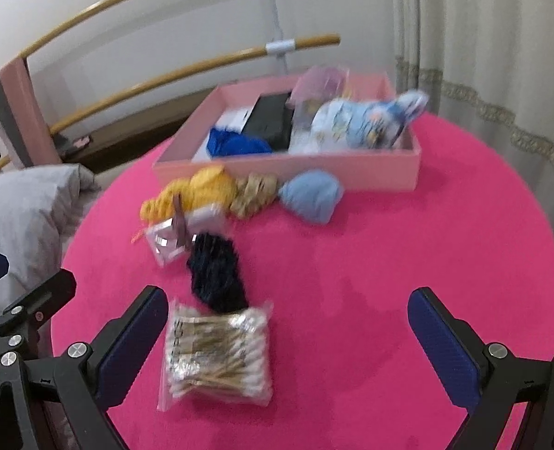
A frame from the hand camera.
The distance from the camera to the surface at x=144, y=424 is 6.4 in.
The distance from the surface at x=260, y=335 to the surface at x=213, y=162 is 7.3 in.
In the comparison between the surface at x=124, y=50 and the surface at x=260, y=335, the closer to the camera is the surface at x=260, y=335.
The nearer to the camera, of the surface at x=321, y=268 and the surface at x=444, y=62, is the surface at x=321, y=268.
